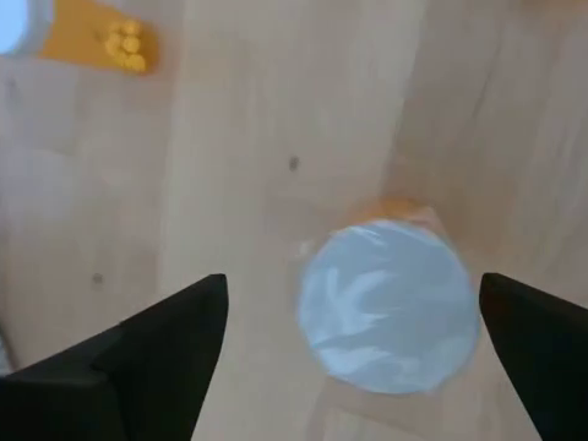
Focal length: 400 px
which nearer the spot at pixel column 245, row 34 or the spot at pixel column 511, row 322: The spot at pixel column 511, row 322.
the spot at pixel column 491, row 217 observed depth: 14.5 centimetres.
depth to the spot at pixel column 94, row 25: 13.8 centimetres.
